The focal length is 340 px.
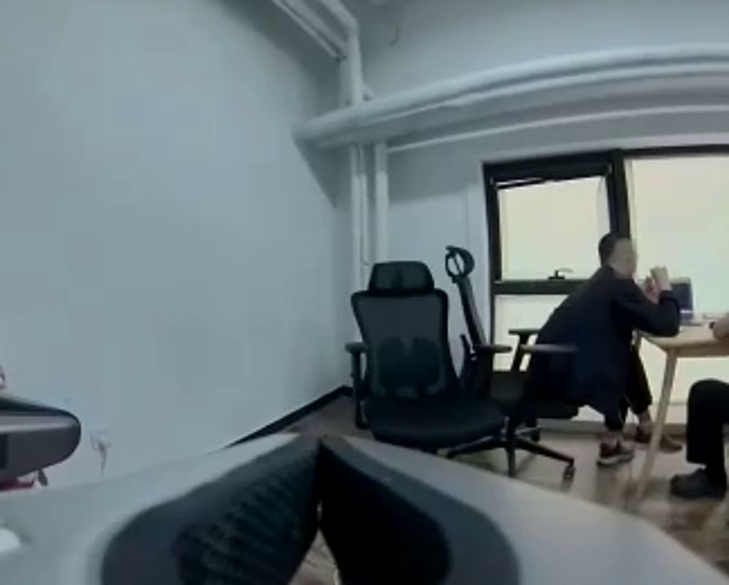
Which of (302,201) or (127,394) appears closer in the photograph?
(127,394)

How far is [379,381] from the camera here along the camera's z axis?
1.61 metres

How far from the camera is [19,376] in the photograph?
82.2 centimetres

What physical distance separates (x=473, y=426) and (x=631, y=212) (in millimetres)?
1777

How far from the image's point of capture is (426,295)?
5.833ft

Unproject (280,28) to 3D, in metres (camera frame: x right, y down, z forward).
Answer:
(-0.544, -1.847, 1.941)

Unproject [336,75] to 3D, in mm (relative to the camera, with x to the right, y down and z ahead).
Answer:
(-183, -1671, 2329)

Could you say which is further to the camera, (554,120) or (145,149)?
(554,120)

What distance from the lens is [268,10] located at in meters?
1.83

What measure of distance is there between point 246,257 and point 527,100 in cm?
177.2

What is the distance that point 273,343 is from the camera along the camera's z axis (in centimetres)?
199.8

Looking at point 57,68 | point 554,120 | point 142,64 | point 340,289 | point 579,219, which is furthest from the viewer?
point 340,289

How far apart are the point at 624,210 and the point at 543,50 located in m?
1.08

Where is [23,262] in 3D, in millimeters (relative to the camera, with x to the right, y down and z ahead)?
(-1176, -94, 839)

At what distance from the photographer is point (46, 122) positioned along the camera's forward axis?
2.793ft

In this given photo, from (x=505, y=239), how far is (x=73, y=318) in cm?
246.1

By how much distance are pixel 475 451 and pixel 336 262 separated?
5.258 feet

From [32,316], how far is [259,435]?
1385 mm

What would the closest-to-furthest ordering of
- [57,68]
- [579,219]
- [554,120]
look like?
[57,68], [554,120], [579,219]

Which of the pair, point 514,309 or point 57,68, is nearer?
point 57,68

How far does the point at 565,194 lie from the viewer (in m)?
2.08

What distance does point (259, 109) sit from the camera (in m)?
1.83

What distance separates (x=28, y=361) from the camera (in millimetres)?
854
